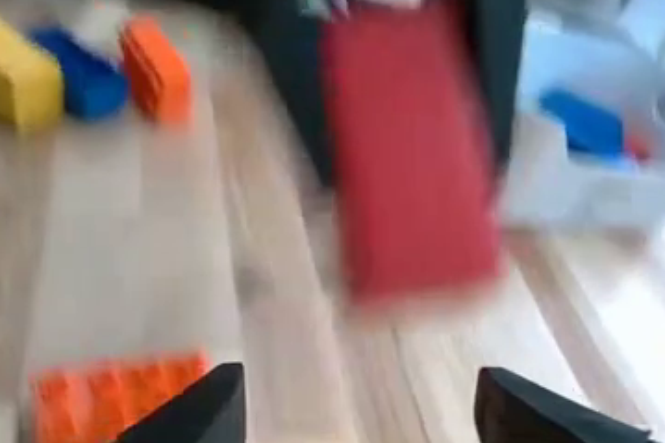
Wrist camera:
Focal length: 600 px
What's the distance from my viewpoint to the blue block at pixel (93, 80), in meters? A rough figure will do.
0.33m.
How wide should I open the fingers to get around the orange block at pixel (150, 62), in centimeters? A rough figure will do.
4cm.
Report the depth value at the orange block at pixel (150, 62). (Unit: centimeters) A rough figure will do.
35cm.
